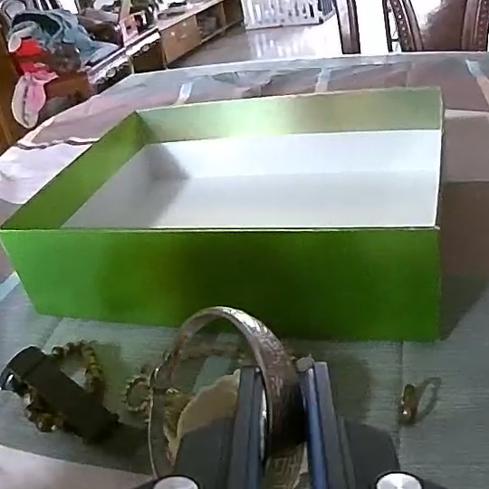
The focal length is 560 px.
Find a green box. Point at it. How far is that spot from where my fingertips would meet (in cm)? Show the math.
Where the fingertips would meet: pixel (292, 394), depth ~ 12.9 cm
Green box: pixel (282, 209), depth ~ 43.7 cm
Ahead = object depth - fingertip depth = 43.7 - 12.9 = 30.8 cm
Right of the fingertips ~ -0.5 cm
Down from the fingertips ~ -6.1 cm
Distance = sqrt(ahead**2 + right**2 + down**2) = sqrt(30.8**2 + (-0.5)**2 + (-6.1)**2) = 31.4 cm
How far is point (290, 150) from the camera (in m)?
0.47
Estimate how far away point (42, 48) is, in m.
2.84
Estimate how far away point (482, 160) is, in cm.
45.1
